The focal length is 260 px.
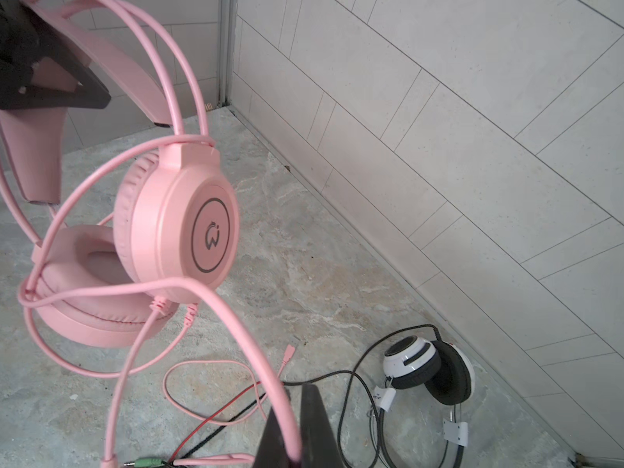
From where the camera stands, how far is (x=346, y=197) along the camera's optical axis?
67.9 centimetres

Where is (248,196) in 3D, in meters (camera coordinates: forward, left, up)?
(0.614, 0.152, 0.080)

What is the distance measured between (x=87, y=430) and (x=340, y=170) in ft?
2.070

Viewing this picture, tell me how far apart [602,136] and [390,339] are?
0.418 metres

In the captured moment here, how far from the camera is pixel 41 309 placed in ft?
0.546

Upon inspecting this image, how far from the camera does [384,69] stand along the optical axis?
49.3 cm

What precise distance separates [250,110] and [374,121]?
0.392 meters

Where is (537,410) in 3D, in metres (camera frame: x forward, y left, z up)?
(0.573, -0.485, -0.356)

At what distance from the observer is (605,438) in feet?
1.677

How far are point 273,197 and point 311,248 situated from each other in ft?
0.495

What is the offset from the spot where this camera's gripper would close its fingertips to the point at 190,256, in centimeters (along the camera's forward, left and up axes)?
(8.1, 7.5, 4.2)

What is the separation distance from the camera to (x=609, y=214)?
386 millimetres

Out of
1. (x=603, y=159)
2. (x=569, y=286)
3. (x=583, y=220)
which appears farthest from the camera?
(x=569, y=286)

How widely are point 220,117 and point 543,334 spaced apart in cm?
86.0

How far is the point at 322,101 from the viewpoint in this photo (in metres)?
0.605

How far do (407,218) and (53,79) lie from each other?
572 mm

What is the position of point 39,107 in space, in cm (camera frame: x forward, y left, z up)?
(19.9, 21.2, 9.3)

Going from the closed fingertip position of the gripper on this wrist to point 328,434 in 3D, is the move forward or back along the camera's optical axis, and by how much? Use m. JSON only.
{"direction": "back", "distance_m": 0.024}

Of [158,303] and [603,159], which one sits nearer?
[158,303]

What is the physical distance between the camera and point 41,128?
207mm

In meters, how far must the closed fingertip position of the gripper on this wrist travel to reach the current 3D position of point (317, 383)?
0.405

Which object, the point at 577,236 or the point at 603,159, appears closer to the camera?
the point at 603,159

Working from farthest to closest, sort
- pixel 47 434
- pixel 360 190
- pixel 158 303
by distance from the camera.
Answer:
1. pixel 360 190
2. pixel 47 434
3. pixel 158 303

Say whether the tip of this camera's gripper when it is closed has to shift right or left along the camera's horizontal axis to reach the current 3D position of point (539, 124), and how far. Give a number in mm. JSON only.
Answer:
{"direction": "right", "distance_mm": 319}

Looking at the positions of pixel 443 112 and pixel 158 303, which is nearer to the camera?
pixel 158 303

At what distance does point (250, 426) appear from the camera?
383 mm

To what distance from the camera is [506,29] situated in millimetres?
377
